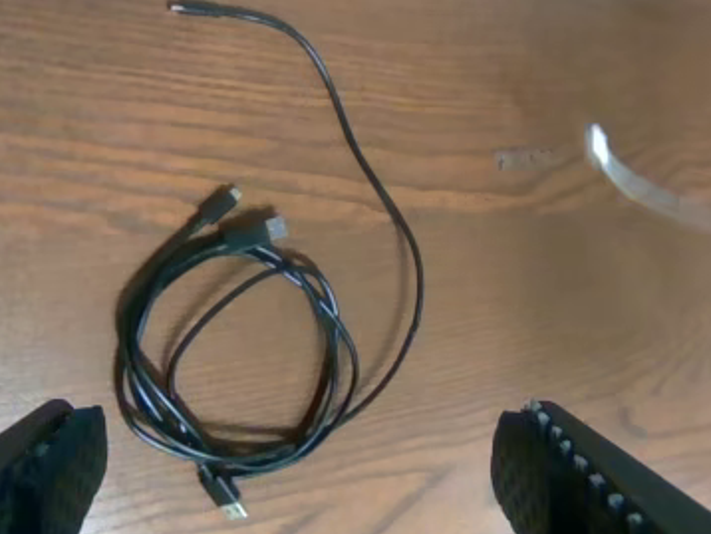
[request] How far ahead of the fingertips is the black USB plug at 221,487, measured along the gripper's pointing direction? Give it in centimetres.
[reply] Around 18.6 cm to go.
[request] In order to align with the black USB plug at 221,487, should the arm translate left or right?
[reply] Left, judging by the image.
